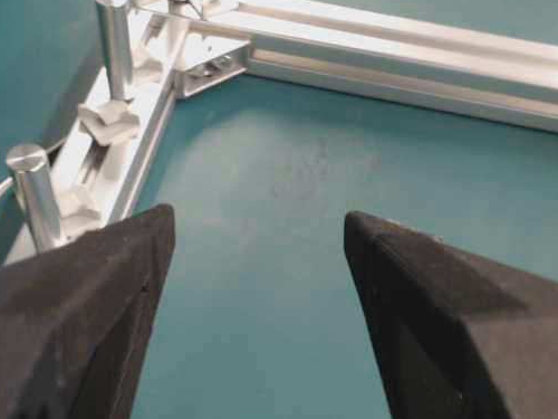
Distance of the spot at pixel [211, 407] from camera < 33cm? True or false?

true

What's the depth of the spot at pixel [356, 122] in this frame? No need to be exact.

~34cm

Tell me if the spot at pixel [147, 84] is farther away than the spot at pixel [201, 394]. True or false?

true

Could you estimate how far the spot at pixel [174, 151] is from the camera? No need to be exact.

~32cm

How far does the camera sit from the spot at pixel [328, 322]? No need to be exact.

~28cm

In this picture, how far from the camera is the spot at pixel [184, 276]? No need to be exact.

~28cm

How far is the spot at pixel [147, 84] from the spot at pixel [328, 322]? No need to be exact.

~13cm

